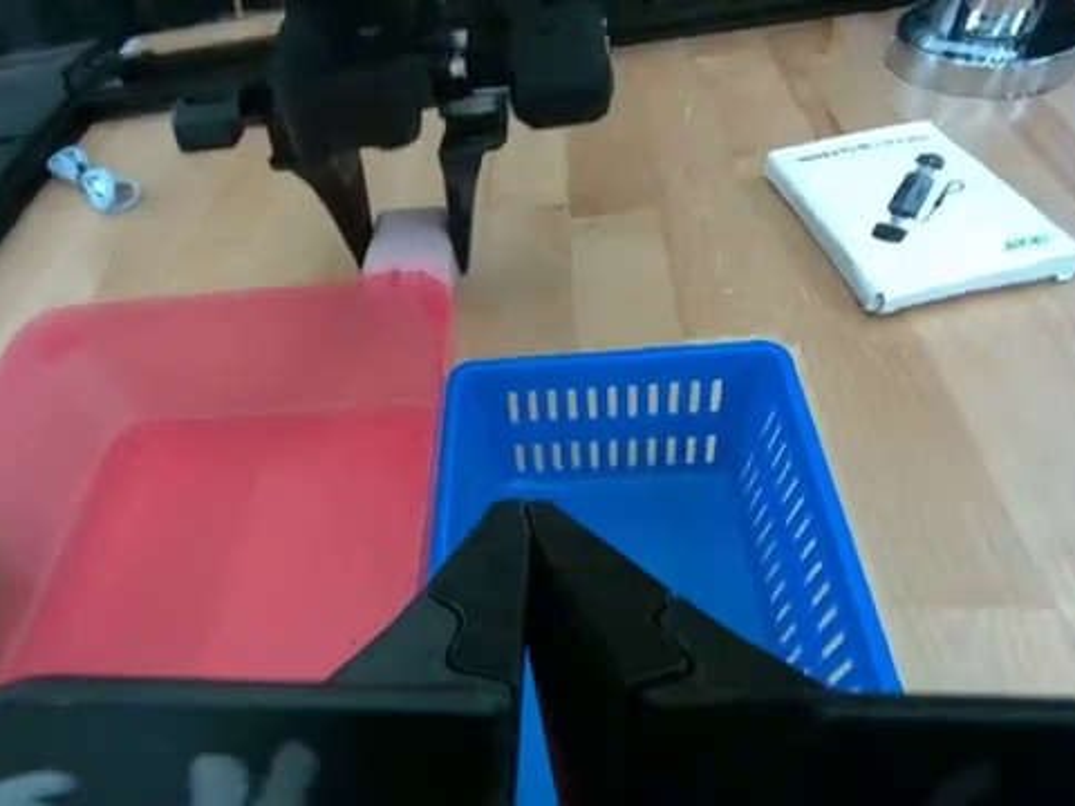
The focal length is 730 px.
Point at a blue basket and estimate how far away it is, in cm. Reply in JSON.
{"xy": [659, 437], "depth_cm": 27.0}
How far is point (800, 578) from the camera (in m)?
0.215
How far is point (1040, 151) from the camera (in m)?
0.374
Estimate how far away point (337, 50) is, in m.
0.256
